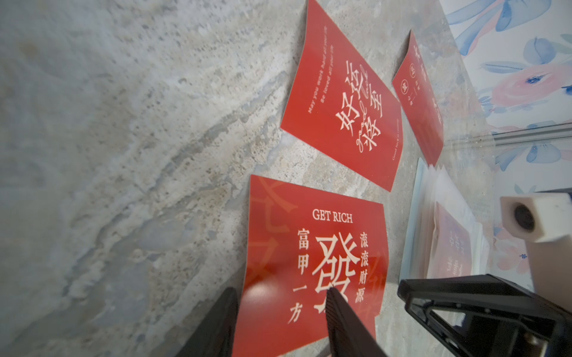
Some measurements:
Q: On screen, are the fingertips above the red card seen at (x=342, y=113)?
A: No.
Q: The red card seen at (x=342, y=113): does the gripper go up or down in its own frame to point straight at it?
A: Move up.
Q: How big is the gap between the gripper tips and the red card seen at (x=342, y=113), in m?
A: Something like 0.118 m.
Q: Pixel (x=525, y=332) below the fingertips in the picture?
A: Yes.
